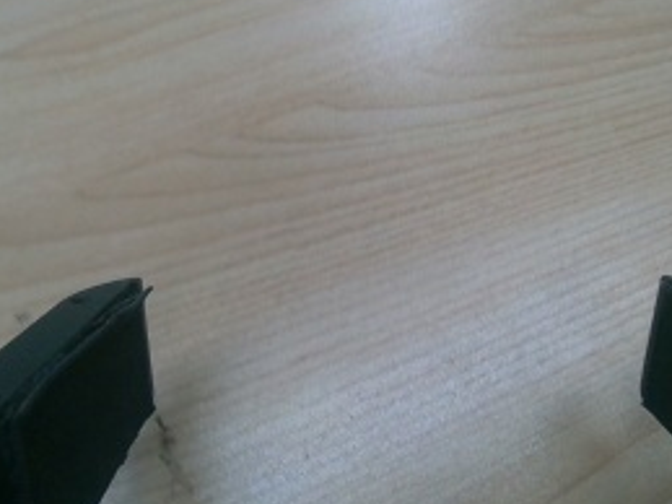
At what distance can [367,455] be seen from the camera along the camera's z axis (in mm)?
103

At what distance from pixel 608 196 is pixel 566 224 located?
14mm

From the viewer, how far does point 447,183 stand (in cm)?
13.5

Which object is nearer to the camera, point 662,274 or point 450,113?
point 662,274

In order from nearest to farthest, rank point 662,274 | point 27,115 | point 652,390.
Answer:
point 652,390
point 662,274
point 27,115

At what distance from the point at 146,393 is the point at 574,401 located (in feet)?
0.268

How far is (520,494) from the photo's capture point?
0.327 ft

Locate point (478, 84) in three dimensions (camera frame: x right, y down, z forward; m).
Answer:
(0.038, -0.045, 0.151)

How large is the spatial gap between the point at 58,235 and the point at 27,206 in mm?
12

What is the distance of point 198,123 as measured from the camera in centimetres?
14.3

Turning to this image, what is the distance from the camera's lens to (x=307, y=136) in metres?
0.141

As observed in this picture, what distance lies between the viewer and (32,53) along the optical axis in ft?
0.509

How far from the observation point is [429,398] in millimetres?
109

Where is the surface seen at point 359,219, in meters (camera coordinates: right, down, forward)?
(0.005, -0.007, 0.129)

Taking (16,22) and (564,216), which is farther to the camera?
(16,22)

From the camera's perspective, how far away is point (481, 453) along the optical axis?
0.339ft

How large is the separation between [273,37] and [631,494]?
13.9cm

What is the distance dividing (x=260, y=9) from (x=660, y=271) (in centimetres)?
12.7

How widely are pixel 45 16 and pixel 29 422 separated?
0.143 meters

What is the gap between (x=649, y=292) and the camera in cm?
12.1

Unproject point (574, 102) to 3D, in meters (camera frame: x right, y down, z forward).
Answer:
(0.063, -0.039, 0.149)

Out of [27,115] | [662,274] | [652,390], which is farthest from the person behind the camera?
[27,115]
